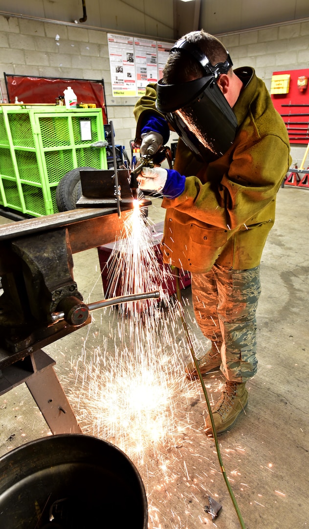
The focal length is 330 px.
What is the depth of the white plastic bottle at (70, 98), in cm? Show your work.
Endpoints: (69, 86), (71, 108)
Real size ≈ 35.1 cm
Size in pixels = √((71 - 69)² + (108 - 86)²) = 22 px
Distance = focal length × real size / size in pixels = 330 × 35.1 / 22 = 526.5 cm
